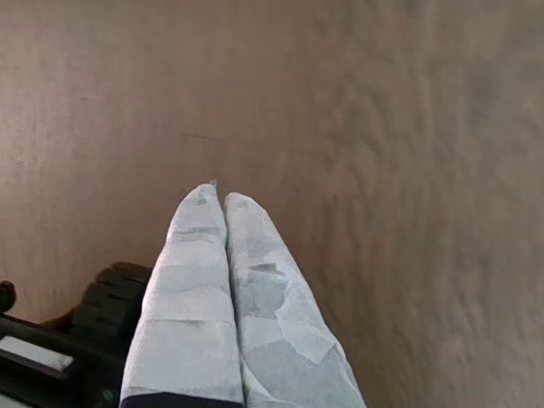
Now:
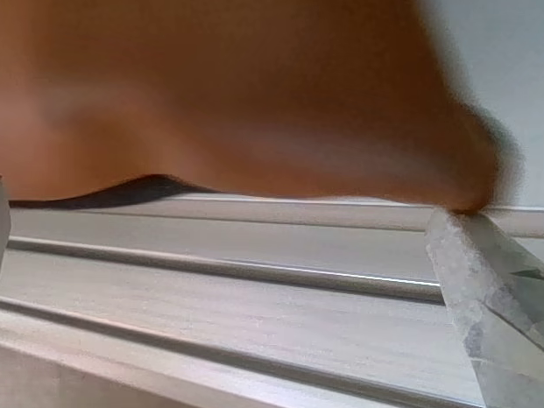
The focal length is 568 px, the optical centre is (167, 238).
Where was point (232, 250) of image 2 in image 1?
out of view
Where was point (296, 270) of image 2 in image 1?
out of view
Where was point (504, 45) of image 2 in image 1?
out of view
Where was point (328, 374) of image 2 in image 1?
out of view
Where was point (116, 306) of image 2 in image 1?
out of view
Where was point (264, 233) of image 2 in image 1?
out of view
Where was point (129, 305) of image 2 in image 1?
out of view
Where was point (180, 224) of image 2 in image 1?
out of view
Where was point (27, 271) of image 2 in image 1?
out of view
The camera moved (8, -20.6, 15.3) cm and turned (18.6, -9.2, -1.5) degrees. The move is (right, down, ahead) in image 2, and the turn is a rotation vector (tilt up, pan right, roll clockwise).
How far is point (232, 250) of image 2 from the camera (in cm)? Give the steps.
Match in image 1: out of view, so can't triangulate
Estimated depth ≈ 27.6 cm
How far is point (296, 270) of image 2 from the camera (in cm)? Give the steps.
Match in image 1: out of view, so can't triangulate
Estimated depth ≈ 25.4 cm
